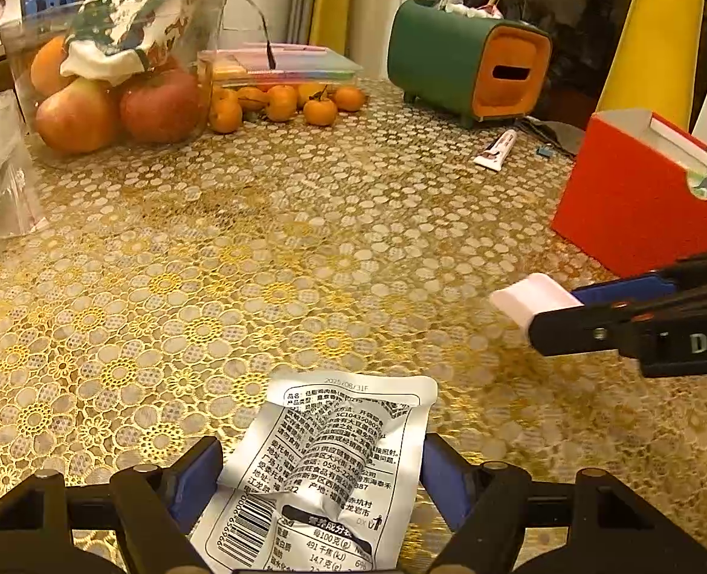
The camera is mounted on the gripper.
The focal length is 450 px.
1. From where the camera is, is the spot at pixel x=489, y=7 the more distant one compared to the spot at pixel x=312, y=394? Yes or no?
Yes
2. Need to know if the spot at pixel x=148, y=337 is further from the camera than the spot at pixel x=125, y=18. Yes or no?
No
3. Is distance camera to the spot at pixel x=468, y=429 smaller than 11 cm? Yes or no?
No
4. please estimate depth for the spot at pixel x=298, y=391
16.4 cm
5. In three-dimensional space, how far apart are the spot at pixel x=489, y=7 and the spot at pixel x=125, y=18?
48.4 cm
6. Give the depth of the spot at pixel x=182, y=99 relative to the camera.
37.1 cm
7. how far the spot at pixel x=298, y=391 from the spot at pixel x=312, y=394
0.6 cm
